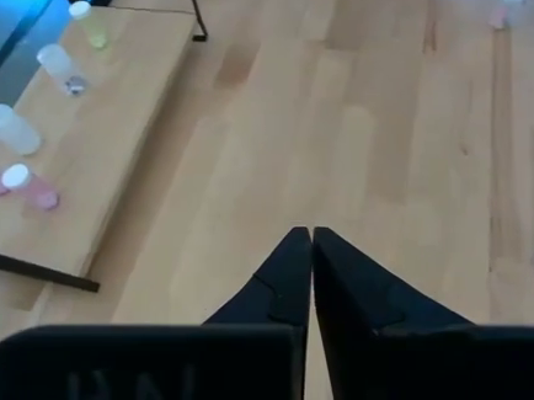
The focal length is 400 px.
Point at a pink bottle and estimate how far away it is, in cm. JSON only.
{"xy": [20, 180], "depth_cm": 39.6}
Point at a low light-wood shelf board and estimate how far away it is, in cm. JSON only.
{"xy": [91, 124], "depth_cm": 50.3}
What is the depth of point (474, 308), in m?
0.401
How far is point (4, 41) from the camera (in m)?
2.035
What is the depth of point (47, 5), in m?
2.146
